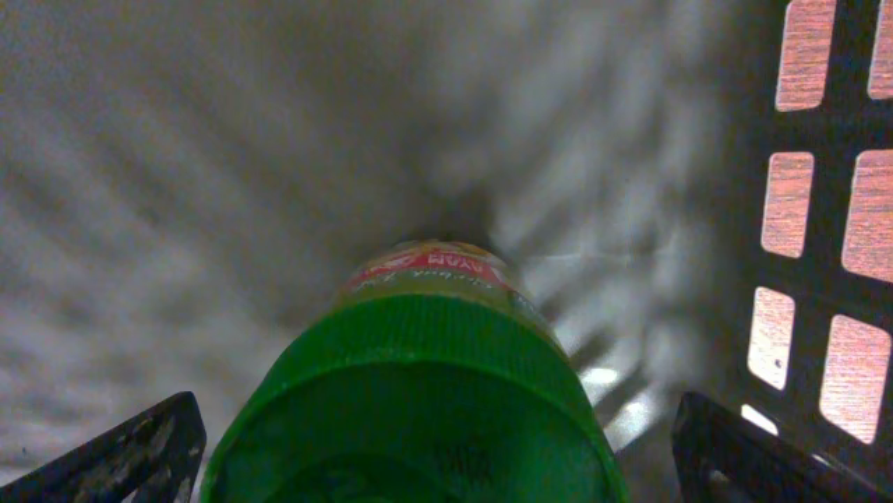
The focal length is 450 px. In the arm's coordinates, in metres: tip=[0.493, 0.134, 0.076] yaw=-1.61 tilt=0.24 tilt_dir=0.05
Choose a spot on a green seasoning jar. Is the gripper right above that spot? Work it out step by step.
Green seasoning jar: at (416, 405)
Where the gripper would land: (446, 326)
Error right in the image ≈ -0.004 m
Error up in the image ≈ 0.017 m (as if seen from straight overhead; perspective puts the point's pixel below the landing spot)
Image right, in the arm's axes = (cos(yaw), sin(yaw)) = (cos(-1.61), sin(-1.61)) = (-0.039, -0.999)
Image up, in the arm's axes = (-sin(yaw), cos(yaw)) = (0.999, -0.039)
Move = error right × image right + error up × image up = -0.004 × (-0.039, -0.999) + 0.017 × (0.999, -0.039) = (0.017, 0.003) m
Goal = tip + move = (0.493, 0.134) + (0.017, 0.003) = (0.510, 0.137) m
Distance to move = √(0.017² + 0.003²) = 0.017 m
Lined up (within 0.02 m)? 0.017 < 0.02, so yes
